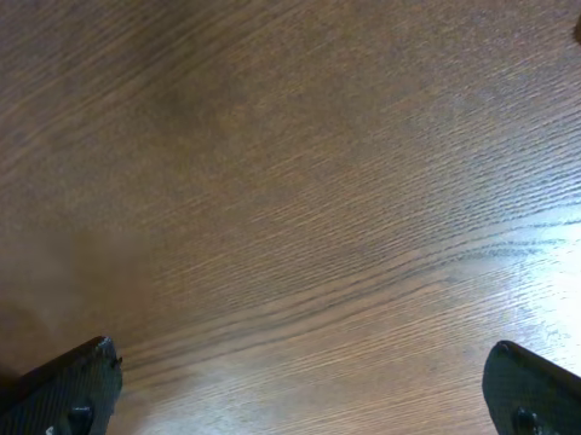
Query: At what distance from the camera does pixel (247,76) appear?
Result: Roughly 20.8 cm from the viewpoint.
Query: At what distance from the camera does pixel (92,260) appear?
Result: Roughly 26.2 cm from the viewpoint.
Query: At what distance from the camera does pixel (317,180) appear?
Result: Roughly 21.9 cm from the viewpoint.
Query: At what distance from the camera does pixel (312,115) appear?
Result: Roughly 20.9 cm from the viewpoint.
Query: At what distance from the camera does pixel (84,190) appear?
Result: Roughly 24.6 cm from the viewpoint.
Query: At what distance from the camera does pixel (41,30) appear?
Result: Roughly 21.9 cm from the viewpoint.
